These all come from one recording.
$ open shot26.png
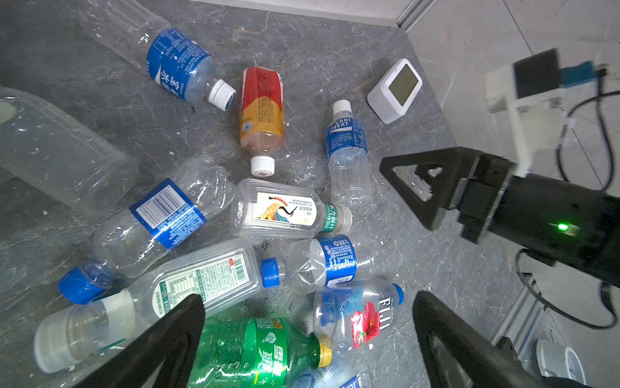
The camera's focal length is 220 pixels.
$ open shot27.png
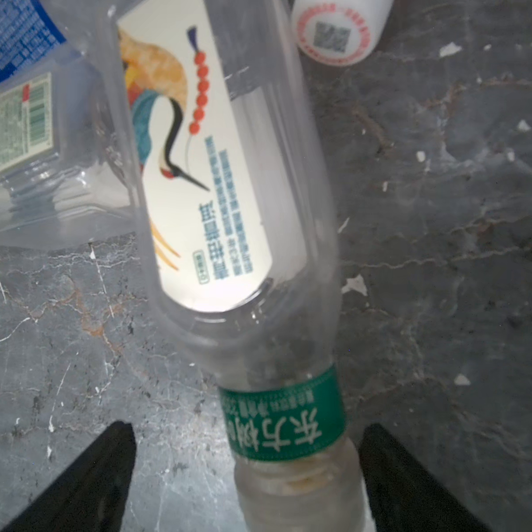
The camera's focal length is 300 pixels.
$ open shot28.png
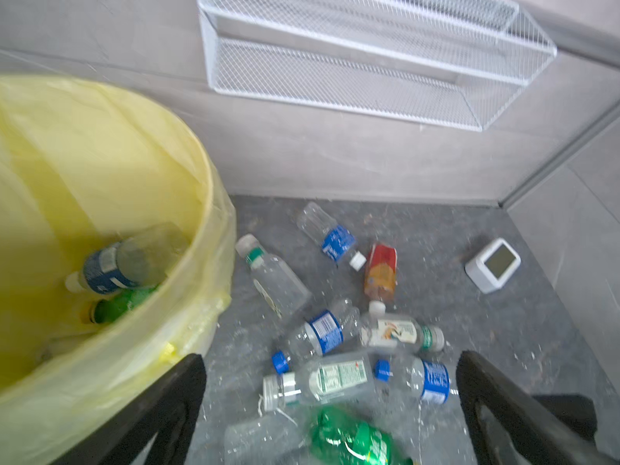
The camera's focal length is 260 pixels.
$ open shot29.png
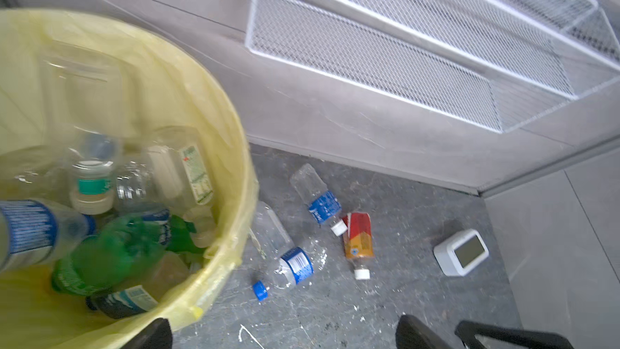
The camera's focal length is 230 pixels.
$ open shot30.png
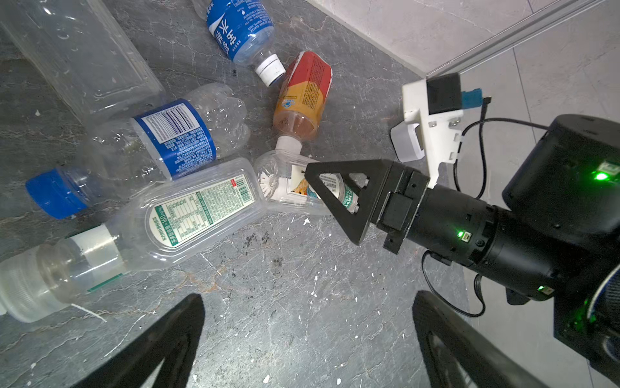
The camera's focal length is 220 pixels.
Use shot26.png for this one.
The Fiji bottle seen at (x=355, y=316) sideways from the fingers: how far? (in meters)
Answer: 0.051 meters to the right
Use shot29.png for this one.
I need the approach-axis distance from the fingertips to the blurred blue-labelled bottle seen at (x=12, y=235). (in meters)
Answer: about 0.091 meters
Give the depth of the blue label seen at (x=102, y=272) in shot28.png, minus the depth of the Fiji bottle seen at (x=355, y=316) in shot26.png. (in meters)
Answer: 0.113 meters
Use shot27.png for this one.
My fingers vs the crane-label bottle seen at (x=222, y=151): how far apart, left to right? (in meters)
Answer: 0.005 meters to the left
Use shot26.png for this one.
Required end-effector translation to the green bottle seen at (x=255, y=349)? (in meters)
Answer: 0.049 meters to the left / 0.131 meters down / 0.055 meters forward
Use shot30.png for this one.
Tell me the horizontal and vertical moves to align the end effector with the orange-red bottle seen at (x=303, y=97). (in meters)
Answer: 0.004 meters to the left / 0.058 meters up
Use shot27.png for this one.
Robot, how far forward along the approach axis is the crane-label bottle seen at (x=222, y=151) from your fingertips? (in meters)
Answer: about 0.015 meters
